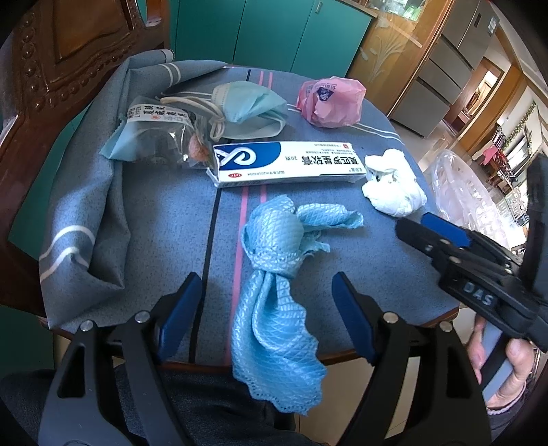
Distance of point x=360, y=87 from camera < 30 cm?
Yes
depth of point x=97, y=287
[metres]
About 0.072 m.
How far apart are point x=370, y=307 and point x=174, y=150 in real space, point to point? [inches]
It's about 6.0 in.
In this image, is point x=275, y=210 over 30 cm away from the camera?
No
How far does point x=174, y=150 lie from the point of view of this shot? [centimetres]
It's roughly 13.4 cm from the lens.
